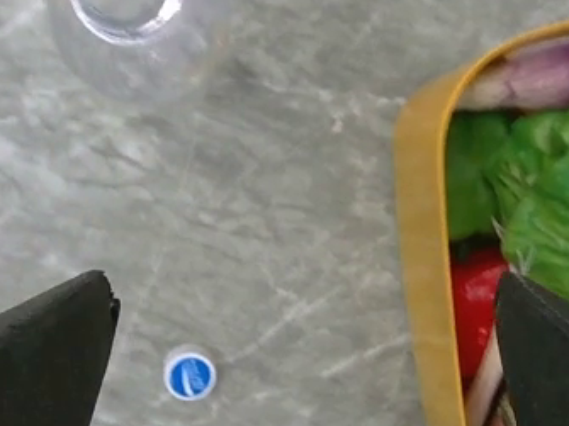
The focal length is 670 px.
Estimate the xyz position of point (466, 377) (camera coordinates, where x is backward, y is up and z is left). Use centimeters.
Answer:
(-35.0, -8.8, -9.7)

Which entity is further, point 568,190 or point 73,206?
point 73,206

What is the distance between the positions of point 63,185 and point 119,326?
89 mm

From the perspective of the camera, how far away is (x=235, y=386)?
0.417 meters

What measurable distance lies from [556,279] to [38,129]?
28.5 cm

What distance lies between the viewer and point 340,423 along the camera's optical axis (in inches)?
16.95

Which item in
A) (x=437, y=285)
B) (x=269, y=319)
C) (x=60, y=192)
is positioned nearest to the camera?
(x=437, y=285)

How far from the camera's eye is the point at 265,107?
0.397m

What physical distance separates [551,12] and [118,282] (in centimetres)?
31.6

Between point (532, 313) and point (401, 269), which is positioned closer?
point (532, 313)

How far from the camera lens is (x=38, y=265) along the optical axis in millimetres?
390

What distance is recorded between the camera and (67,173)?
386 mm

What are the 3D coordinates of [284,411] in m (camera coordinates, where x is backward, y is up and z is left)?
(-0.424, -0.126, 0.000)

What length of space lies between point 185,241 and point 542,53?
22.3 cm

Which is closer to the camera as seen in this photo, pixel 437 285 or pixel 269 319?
pixel 437 285

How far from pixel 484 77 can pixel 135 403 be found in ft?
0.905

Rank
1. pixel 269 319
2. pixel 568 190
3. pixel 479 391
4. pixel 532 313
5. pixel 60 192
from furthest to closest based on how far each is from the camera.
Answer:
pixel 269 319 > pixel 60 192 > pixel 479 391 > pixel 568 190 > pixel 532 313

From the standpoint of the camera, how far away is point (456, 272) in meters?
0.349

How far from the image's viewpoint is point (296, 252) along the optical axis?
0.411 meters

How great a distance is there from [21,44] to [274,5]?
0.142 metres

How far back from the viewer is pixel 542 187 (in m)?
0.290

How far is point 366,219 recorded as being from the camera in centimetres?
41.5

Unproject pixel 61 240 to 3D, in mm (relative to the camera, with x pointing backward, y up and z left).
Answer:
(-390, -16, 127)
